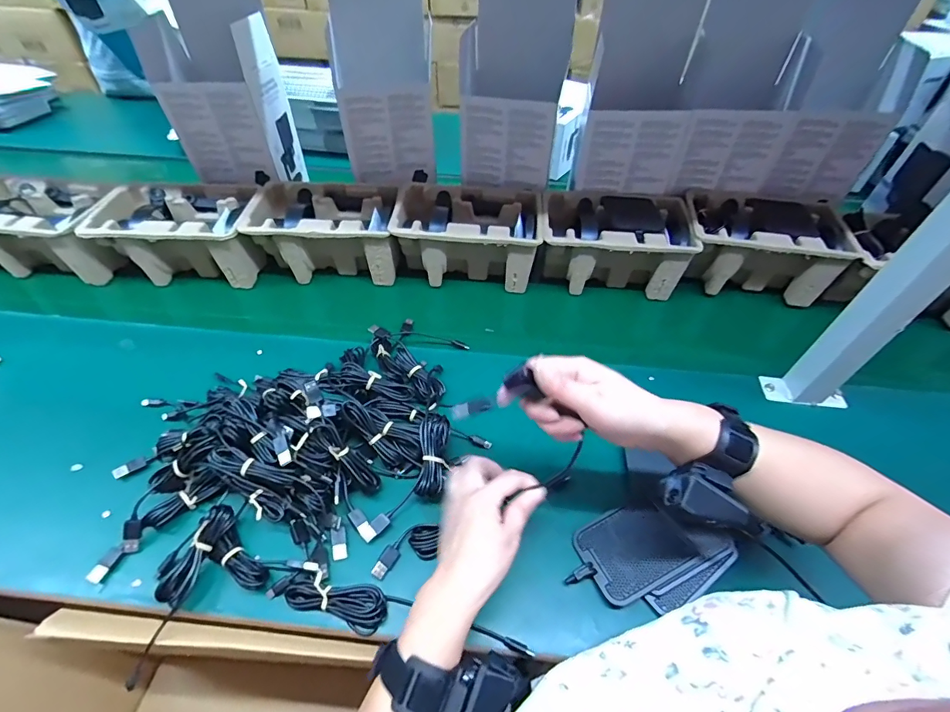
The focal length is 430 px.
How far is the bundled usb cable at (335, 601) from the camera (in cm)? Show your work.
Opposite edges: (279, 580), (384, 621)
Actual size ≈ 10.4 cm
Size in pixels = √((384 - 279)² + (621 - 580)²) = 113 px
Distance from the camera = focal length × actual size / size in pixels = 430 × 10.4 / 113 = 39.6 cm
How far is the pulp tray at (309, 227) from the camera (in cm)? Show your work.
Opposite edges: (238, 230), (390, 232)
Actual size ≈ 24.7 cm
Size in pixels = √((390 - 238)² + (232 - 230)²) = 152 px
Distance from the camera = focal length × actual size / size in pixels = 430 × 24.7 / 152 = 69.9 cm
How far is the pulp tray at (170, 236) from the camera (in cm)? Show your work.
Opposite edges: (76, 234), (251, 239)
Actual size ≈ 28.2 cm
Size in pixels = √((251 - 76)² + (239 - 234)²) = 175 px
Distance from the camera = focal length × actual size / size in pixels = 430 × 28.2 / 175 = 69.3 cm
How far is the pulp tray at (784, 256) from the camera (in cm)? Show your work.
Opposite edges: (695, 234), (862, 252)
Actual size ≈ 26.7 cm
Size in pixels = √((862 - 695)² + (252 - 234)²) = 168 px
Distance from the camera = focal length × actual size / size in pixels = 430 × 26.7 / 168 = 68.3 cm
